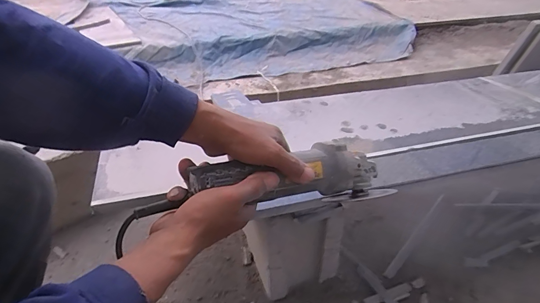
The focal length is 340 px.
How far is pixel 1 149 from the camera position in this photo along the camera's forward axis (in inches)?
12.77

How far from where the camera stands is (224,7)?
2.432m

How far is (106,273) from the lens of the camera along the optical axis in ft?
0.957

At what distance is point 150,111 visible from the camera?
0.345 metres

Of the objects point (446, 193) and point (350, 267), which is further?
point (446, 193)

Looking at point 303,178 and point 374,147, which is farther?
point 374,147

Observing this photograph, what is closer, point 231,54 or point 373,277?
point 373,277

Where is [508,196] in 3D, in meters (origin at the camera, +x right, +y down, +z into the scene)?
(0.613, 0.115, 0.871)

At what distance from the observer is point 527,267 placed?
27.76 inches

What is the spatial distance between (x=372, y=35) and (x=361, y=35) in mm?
62

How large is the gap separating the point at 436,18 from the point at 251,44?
124.5 centimetres

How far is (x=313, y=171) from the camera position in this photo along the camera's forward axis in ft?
1.437

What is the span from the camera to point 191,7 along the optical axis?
8.033 feet

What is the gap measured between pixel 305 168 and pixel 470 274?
1.701 feet

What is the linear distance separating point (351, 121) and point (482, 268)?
0.412m

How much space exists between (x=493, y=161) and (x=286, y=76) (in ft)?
3.757

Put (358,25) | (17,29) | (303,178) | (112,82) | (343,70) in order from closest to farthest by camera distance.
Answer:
(17,29) → (112,82) → (303,178) → (343,70) → (358,25)

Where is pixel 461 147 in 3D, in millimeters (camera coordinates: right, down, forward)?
(370, -8, 656)

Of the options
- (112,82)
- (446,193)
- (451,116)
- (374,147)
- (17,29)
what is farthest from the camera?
(446,193)

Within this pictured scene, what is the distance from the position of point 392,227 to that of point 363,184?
386 mm

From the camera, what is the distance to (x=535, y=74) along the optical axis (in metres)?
1.018

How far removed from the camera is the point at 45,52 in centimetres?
28.5

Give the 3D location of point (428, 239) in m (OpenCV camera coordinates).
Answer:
(0.360, 0.201, 0.770)
